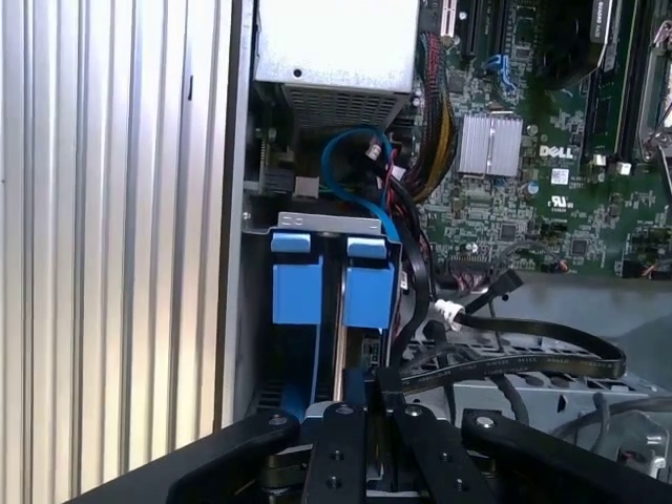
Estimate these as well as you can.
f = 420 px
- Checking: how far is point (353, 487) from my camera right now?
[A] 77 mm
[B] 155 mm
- A
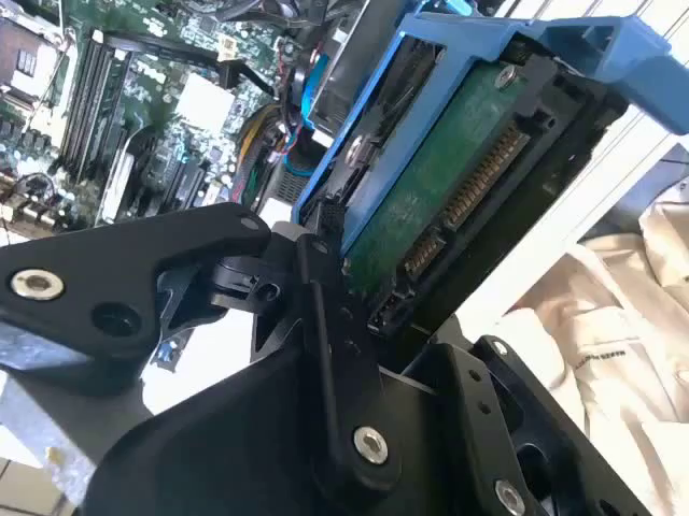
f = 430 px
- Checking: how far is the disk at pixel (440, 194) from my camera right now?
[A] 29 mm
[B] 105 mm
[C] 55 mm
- B
